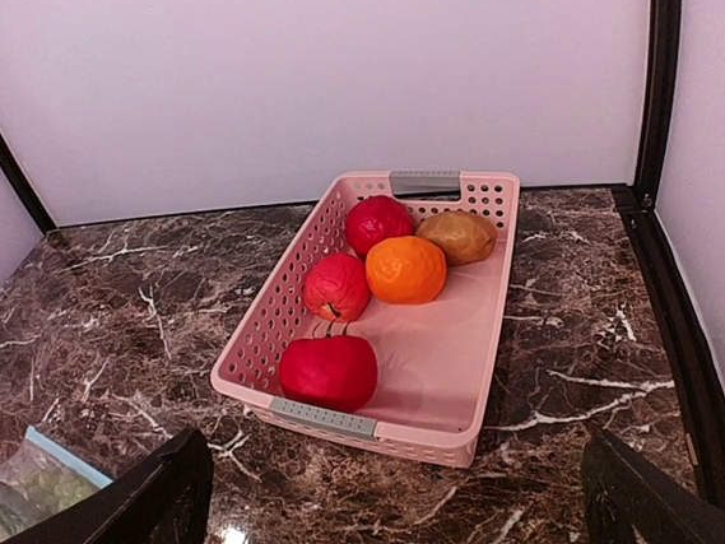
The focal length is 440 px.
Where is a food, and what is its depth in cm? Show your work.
Location: (465, 237)
Edges: (437, 214), (485, 257)
Apparent span = √((485 − 437)² + (257 − 214)²) = 64 px
Real span ≈ 6.6 cm
Depth = focal length × real span / apparent span = 440 × 6.6 / 64 = 45.4 cm
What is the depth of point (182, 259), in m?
0.58
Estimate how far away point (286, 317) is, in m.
0.40
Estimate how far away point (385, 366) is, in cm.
38.7
